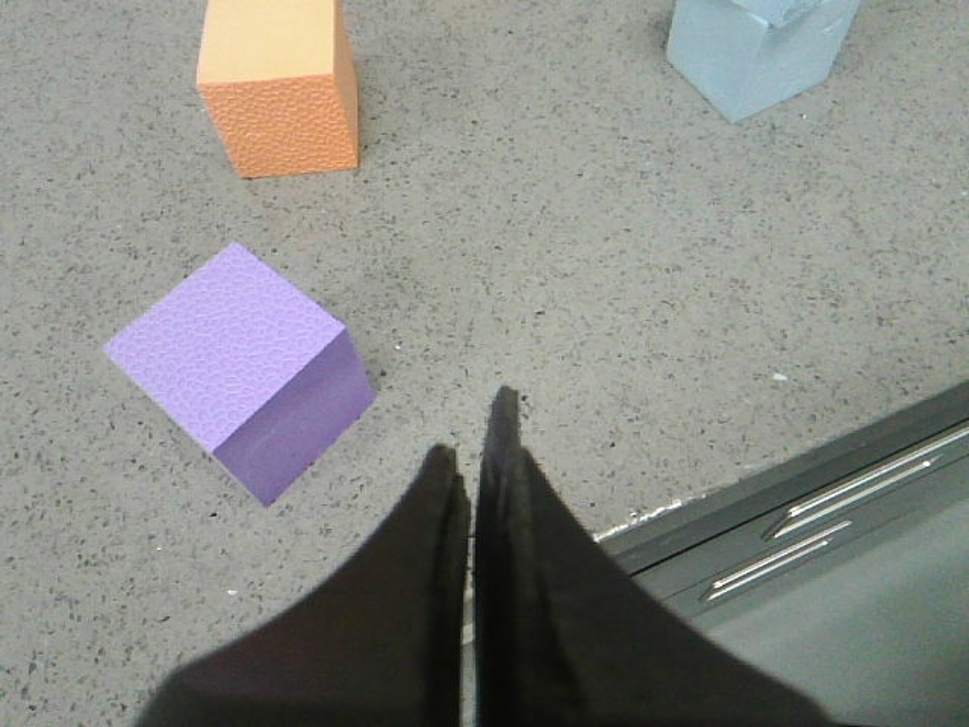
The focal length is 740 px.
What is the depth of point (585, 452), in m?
0.29
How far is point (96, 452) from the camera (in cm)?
30.1
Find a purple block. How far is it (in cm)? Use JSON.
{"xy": [258, 371], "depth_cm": 24.9}
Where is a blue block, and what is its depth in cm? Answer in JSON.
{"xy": [748, 53], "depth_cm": 34.5}
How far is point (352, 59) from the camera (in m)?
0.39
